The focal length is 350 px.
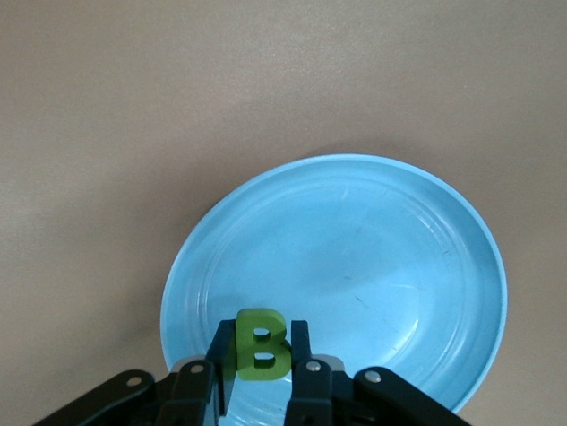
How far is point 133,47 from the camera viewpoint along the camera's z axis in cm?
17.7

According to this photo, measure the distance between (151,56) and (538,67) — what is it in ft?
0.695

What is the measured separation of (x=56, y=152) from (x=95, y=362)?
13.1cm

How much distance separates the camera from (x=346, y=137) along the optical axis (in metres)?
0.195

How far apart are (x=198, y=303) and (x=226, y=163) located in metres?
0.082

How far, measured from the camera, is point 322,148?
196 millimetres

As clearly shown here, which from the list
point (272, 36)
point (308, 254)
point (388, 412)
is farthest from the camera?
point (308, 254)

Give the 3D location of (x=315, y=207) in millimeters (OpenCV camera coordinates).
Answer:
(18, -3, 196)

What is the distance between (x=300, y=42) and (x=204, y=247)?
0.394 ft

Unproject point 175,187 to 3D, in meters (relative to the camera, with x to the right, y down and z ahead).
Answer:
(-0.061, -0.014, 0.195)

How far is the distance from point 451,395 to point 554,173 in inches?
5.88

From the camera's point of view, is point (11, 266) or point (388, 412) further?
point (11, 266)

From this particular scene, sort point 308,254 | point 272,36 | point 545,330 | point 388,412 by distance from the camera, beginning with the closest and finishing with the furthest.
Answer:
1. point 388,412
2. point 272,36
3. point 308,254
4. point 545,330

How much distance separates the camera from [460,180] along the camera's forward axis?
0.204 meters

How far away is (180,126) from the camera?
0.188 metres

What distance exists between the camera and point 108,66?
0.586 feet

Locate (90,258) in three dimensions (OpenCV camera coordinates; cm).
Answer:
(-11.3, 2.7, 20.2)

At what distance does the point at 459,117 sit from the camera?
0.196 m

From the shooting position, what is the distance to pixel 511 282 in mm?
223

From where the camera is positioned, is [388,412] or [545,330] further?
[545,330]

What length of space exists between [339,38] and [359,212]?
0.094m

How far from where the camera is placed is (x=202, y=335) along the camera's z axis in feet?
0.677

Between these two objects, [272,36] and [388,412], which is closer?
[388,412]
